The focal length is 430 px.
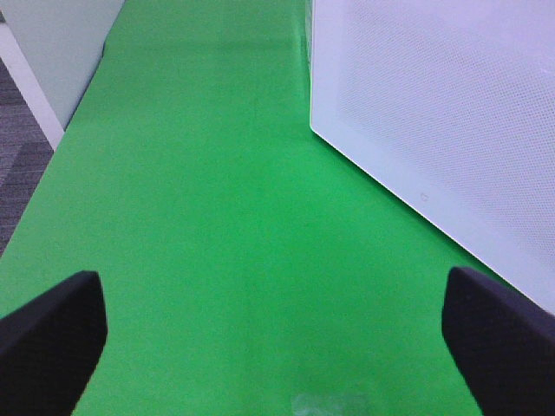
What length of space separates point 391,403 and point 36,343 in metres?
0.303

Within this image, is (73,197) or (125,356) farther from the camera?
(73,197)

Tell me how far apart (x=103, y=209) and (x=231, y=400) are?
0.267 metres

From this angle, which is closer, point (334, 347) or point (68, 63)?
point (334, 347)

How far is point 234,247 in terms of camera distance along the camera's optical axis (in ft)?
1.439

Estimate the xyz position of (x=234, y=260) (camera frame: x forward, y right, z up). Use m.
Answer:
(0.427, -0.041, -0.071)

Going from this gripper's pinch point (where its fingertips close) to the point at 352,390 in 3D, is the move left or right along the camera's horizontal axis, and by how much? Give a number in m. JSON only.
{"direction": "right", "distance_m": 0.059}

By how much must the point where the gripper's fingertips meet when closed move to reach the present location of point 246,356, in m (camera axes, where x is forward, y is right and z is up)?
(0.238, -0.024, -0.108)

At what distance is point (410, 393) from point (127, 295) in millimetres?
263

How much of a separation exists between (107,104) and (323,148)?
1.100ft

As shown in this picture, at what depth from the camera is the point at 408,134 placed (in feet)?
1.336

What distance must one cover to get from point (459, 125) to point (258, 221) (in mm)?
218

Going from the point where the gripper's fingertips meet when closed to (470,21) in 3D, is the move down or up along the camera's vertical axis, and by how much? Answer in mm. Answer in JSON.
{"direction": "up", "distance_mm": 150}

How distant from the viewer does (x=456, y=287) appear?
115 mm

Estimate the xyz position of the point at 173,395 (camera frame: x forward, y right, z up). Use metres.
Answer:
(0.342, -0.081, -0.164)

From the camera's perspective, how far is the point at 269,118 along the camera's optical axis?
0.586 metres

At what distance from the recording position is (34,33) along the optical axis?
0.565 metres

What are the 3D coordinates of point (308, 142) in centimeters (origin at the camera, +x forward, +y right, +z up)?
(54.5, 4.1, 5.9)

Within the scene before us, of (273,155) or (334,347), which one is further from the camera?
(273,155)

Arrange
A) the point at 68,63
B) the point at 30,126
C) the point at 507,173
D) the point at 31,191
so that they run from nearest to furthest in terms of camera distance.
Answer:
the point at 507,173, the point at 68,63, the point at 31,191, the point at 30,126

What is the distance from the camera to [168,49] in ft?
2.426

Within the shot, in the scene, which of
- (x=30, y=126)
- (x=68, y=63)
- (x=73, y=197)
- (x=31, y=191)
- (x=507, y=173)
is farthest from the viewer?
(x=30, y=126)

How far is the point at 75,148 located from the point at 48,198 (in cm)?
9.0

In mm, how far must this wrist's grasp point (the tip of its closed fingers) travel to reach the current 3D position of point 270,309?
277

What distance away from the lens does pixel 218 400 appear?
33.6 centimetres

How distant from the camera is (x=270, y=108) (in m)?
0.600

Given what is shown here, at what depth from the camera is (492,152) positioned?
33.8cm
